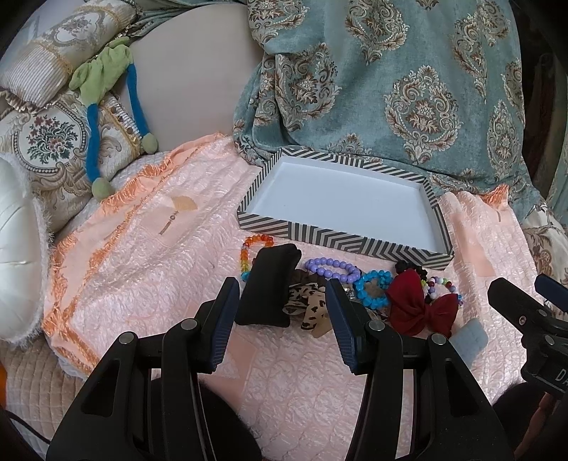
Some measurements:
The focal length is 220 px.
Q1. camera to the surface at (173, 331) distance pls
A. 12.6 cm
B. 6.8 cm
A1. B.

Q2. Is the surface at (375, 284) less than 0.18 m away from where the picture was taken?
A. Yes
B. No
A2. B.

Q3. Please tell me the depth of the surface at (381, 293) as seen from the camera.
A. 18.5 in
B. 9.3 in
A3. B.

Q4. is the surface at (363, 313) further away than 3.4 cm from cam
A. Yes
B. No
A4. A.

